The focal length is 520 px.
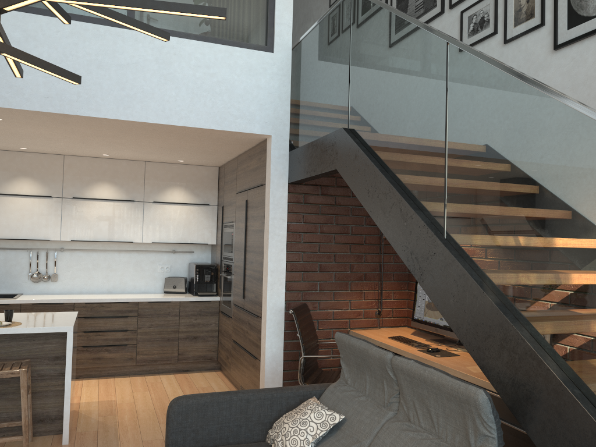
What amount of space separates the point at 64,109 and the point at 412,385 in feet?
10.1

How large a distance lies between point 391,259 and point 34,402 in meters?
3.12

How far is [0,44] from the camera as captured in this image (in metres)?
1.36

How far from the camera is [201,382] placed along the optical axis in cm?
544

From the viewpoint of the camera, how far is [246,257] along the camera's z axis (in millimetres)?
4949

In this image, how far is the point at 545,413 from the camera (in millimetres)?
1787

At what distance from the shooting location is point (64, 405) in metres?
3.73

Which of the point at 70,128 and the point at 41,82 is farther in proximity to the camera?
the point at 70,128

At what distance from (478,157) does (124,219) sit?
4.59 m

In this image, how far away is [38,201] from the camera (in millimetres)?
5575

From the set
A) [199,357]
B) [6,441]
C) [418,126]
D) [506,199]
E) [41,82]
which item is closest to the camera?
[506,199]

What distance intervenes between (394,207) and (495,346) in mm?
964

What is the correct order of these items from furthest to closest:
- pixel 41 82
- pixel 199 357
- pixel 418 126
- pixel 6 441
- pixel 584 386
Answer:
pixel 199 357 > pixel 41 82 > pixel 6 441 > pixel 418 126 > pixel 584 386

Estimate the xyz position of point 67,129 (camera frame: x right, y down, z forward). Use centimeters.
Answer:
(-194, -79, 433)

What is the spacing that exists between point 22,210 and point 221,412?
3.88m

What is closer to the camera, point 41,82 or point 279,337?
point 41,82

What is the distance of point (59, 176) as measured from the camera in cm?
566

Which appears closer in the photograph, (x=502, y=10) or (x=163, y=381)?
(x=502, y=10)

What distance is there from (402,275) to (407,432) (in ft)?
8.44

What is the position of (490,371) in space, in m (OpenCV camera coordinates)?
(0.76, 0.58, 2.04)

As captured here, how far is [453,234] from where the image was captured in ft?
7.76

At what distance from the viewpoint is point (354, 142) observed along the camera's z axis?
3.24 metres

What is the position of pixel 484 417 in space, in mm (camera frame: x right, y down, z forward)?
(682, 709, 1886)
